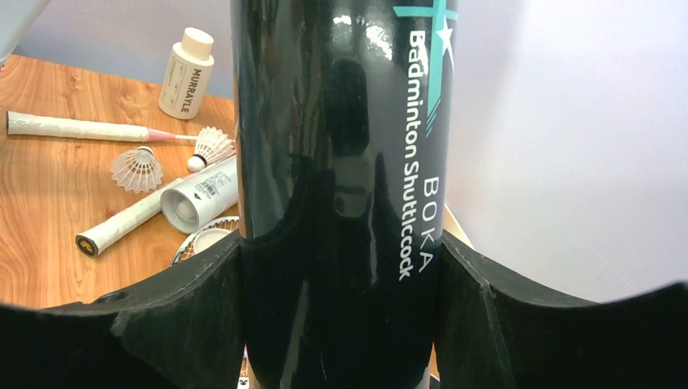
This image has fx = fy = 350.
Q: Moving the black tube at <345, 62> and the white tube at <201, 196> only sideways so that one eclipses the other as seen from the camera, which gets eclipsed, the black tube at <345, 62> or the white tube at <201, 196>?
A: the white tube
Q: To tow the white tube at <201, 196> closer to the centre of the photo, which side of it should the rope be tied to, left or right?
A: right
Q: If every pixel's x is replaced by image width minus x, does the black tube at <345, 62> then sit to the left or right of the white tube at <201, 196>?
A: left
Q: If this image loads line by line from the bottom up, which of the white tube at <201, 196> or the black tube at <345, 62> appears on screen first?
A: the white tube
